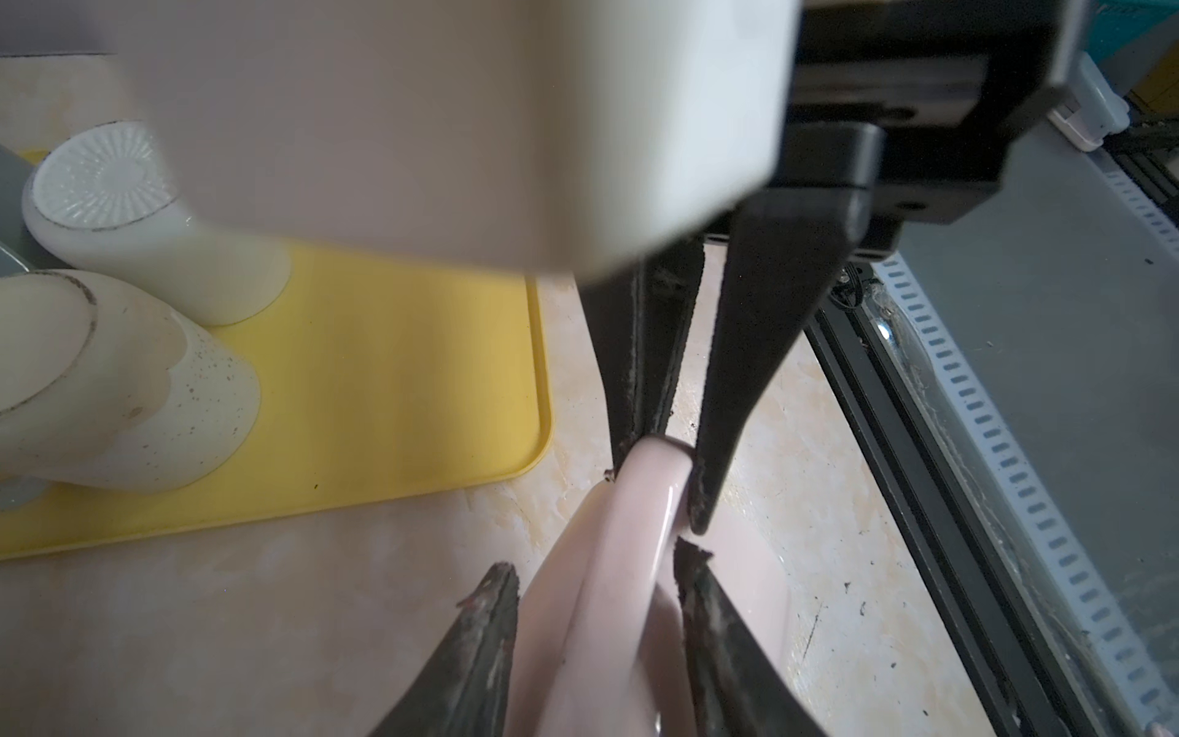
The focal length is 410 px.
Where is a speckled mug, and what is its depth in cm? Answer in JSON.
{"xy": [129, 400], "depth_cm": 18.6}
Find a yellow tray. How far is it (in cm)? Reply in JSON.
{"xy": [395, 354], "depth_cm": 28.8}
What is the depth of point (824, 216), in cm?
6.8
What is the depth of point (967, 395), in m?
0.338
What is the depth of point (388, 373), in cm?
28.3
